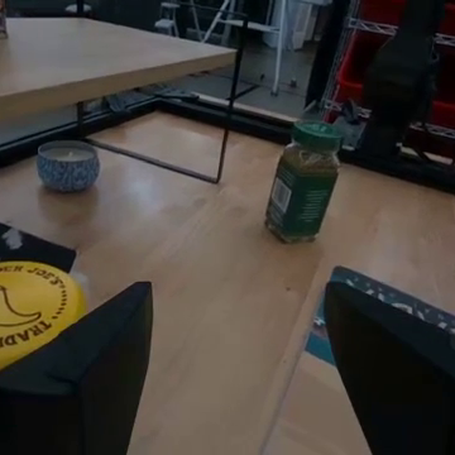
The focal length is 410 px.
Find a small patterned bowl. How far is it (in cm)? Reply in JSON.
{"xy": [66, 157], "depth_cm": 40.9}
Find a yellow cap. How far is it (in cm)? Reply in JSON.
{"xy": [4, 307], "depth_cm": 11.8}
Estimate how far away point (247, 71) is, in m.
4.844
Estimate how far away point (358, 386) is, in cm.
8.8
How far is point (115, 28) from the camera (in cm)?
41.8
